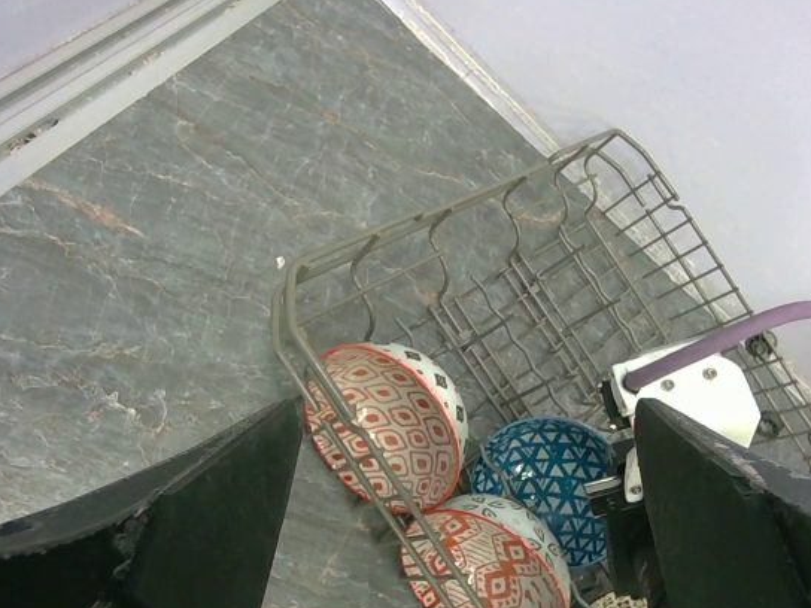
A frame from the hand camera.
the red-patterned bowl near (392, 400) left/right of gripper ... Left.
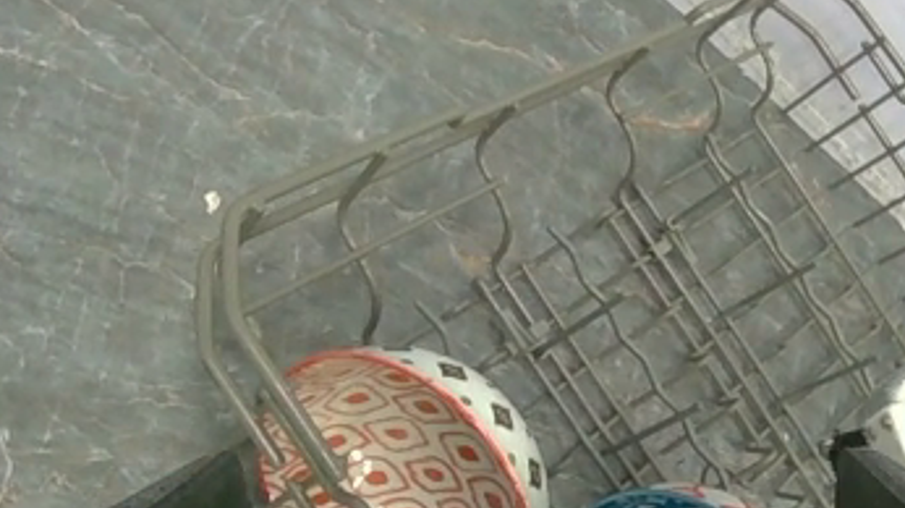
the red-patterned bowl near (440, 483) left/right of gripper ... Left.
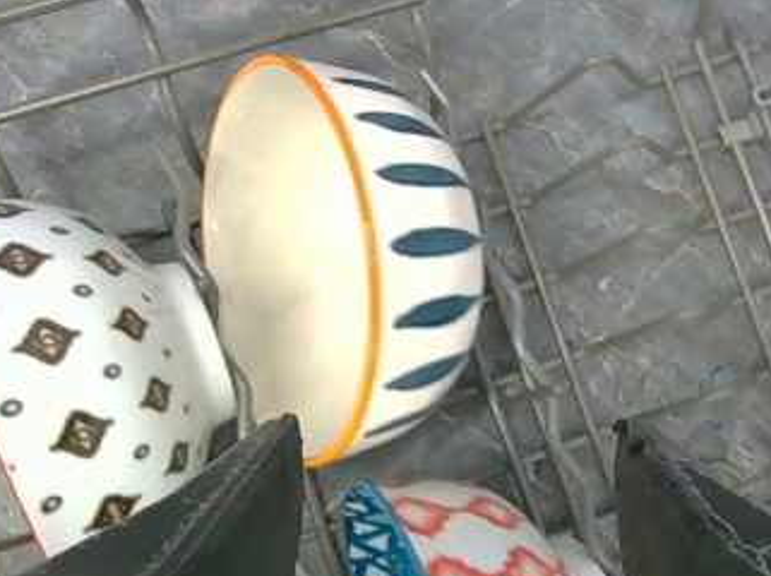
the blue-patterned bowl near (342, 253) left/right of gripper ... Left.
